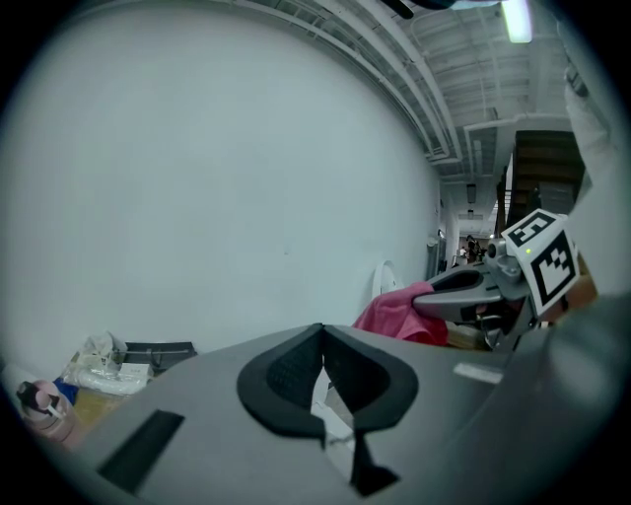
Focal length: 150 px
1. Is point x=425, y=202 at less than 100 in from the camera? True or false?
true
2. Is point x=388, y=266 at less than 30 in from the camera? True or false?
false
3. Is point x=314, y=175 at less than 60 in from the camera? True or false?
true
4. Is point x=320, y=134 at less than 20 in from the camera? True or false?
false
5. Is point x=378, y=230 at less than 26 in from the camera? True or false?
false
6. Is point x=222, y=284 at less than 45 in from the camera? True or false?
true
